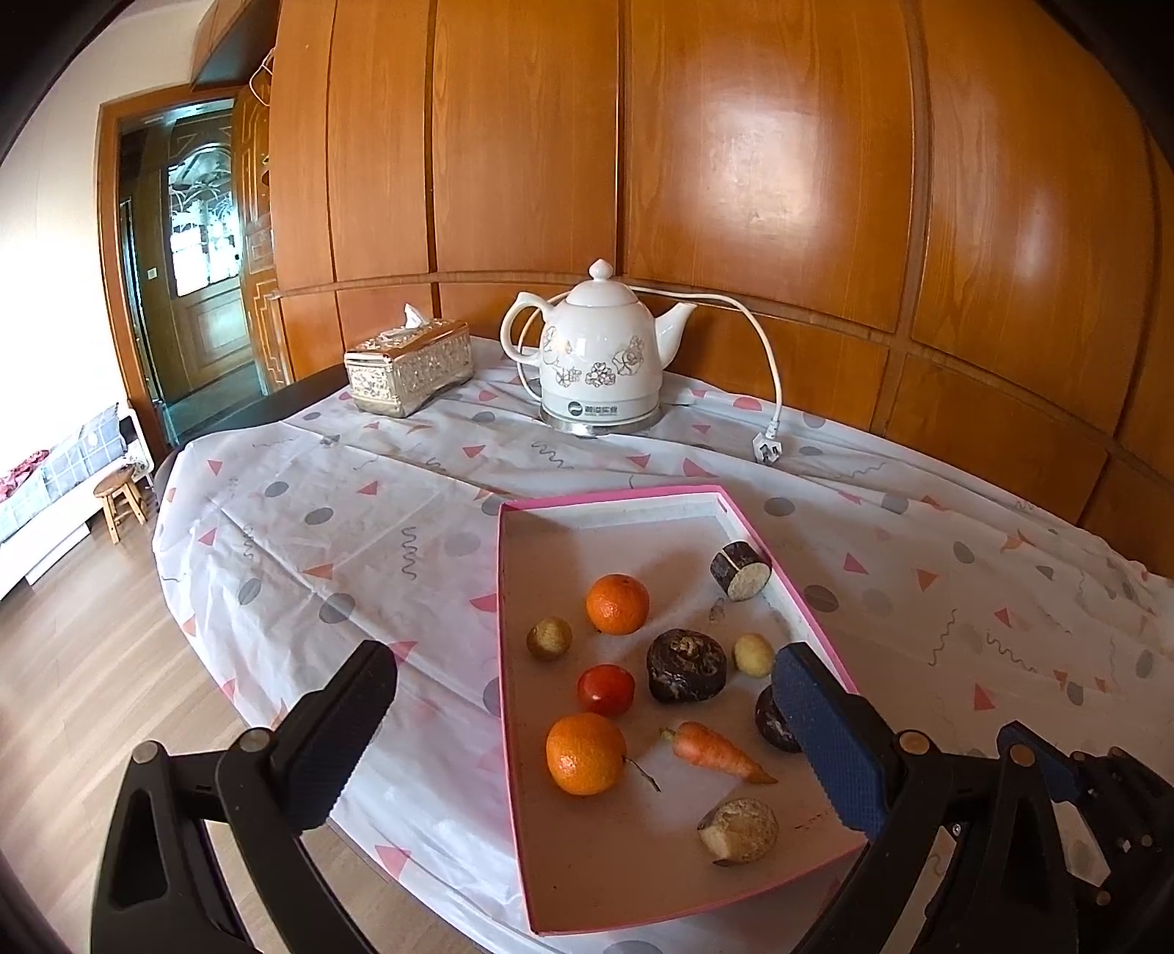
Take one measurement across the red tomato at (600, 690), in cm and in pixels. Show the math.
Real size ≈ 2.9 cm
Edge pixels: (577, 690), (634, 690)
Apparent size = 634 − 577 = 57 px
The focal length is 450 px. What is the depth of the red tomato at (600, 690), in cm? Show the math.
Distance = focal length × real size / apparent size = 450 × 2.9 / 57 = 22.9 cm
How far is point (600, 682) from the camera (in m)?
0.22
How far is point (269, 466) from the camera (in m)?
0.47
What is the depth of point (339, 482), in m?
0.43
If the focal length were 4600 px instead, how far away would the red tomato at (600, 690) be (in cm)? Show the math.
Distance = focal length × real size / apparent size = 4600 × 2.9 / 57 = 234.0 cm
